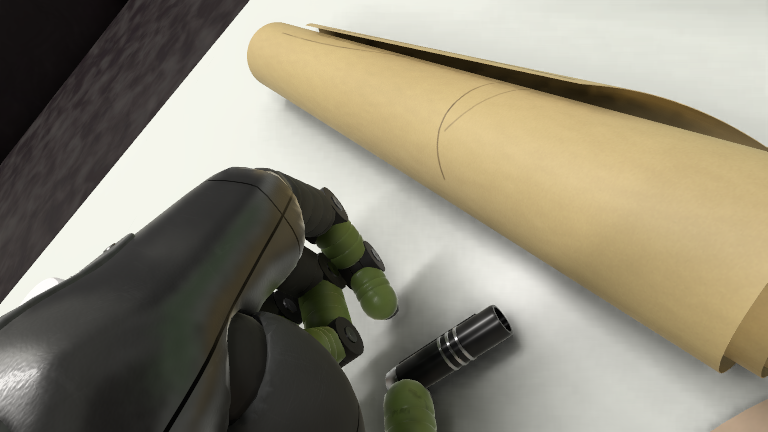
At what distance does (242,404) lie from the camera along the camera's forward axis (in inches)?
3.64

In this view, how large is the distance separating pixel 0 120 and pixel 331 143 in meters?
1.092

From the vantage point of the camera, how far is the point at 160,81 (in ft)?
2.306

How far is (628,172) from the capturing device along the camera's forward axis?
12.6 centimetres

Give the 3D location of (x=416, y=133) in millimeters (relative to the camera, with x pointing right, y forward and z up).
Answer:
(12, 183, 30)

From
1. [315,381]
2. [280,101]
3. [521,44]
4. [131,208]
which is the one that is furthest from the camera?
[131,208]

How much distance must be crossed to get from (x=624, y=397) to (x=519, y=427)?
0.034 m

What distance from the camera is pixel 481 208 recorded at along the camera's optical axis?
164 millimetres

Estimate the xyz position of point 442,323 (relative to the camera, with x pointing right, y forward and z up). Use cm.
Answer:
(2.3, 19.4, -4.1)

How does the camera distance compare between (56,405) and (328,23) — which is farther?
(328,23)

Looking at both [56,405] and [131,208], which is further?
[131,208]

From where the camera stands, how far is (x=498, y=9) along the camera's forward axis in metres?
0.249

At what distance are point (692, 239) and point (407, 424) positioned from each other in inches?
3.63

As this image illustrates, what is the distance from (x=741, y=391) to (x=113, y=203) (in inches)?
17.44

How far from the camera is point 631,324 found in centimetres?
15.5

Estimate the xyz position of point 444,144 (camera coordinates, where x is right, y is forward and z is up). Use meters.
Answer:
(0.021, 0.172, 0.024)

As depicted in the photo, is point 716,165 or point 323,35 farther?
point 323,35

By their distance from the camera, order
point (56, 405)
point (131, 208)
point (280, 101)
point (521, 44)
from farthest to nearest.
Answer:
point (131, 208) → point (280, 101) → point (521, 44) → point (56, 405)

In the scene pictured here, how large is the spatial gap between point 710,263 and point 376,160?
0.557ft

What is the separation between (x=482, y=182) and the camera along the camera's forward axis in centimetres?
15.9

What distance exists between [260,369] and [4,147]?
1.271m

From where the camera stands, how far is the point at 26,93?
104.1 centimetres

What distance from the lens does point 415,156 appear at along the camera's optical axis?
0.186m
